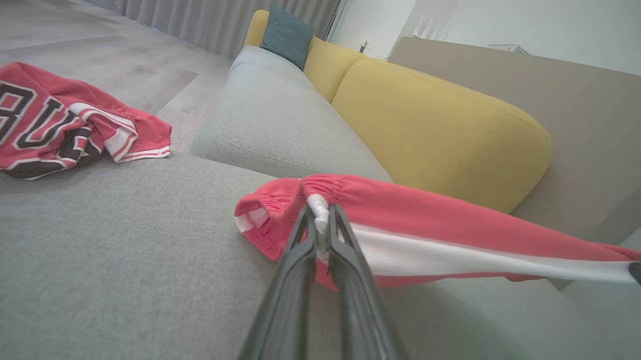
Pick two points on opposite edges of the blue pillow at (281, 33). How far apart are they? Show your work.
Actual span ≈ 44.4 cm
Opposite edges: (266, 25), (308, 48)
Span in the image = √((308 − 266)² + (48 − 25)²) = 48 px
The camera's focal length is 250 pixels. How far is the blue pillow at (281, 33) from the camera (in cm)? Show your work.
Depth = focal length × actual span ÷ span in the image = 250 × 44.4 ÷ 48 = 231.2 cm
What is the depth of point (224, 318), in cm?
17.4
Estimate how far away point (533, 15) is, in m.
1.131
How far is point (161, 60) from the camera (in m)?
1.873
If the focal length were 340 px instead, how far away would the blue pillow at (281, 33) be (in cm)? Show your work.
Depth = focal length × actual span ÷ span in the image = 340 × 44.4 ÷ 48 = 314.5 cm
